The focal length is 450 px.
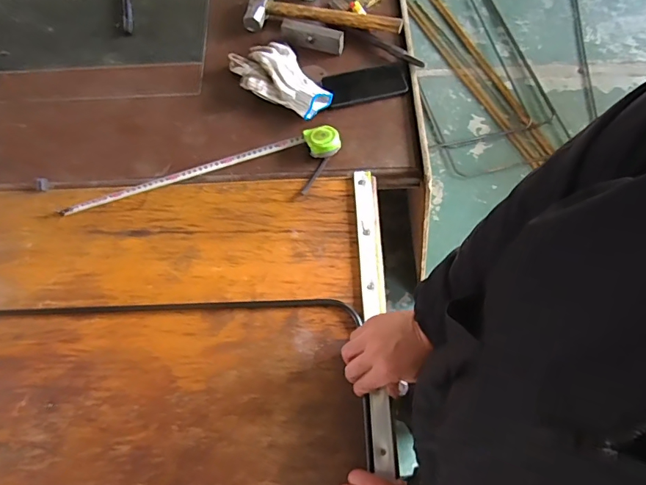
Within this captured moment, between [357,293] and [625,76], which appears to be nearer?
[357,293]

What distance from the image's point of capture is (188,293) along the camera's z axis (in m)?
0.71

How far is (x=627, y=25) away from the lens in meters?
1.88

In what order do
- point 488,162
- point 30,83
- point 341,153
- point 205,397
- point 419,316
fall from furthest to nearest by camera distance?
point 488,162 → point 30,83 → point 341,153 → point 205,397 → point 419,316

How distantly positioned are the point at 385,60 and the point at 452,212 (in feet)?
2.67

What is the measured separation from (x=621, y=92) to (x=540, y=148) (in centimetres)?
46.6

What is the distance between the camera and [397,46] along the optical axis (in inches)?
34.35

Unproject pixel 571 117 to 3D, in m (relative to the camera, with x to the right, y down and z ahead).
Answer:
(0.950, -0.478, 1.713)

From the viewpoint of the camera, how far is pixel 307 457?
621mm

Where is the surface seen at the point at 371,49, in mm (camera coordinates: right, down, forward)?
(95, -381, 885)

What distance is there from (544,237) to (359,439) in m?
0.46

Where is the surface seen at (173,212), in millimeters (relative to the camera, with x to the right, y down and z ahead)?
(-256, -51, 769)

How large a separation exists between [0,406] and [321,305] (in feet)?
1.62

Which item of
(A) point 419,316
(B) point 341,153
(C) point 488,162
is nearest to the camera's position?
(A) point 419,316

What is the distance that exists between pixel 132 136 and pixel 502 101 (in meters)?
1.45

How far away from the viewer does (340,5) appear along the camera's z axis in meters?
0.93

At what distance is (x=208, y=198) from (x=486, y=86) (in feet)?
4.71

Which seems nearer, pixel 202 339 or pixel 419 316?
pixel 419 316

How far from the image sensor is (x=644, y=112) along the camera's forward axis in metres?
0.31

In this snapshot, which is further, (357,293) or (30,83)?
(30,83)

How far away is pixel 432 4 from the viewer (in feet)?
6.45

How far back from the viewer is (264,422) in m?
0.64

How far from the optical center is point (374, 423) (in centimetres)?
63.3
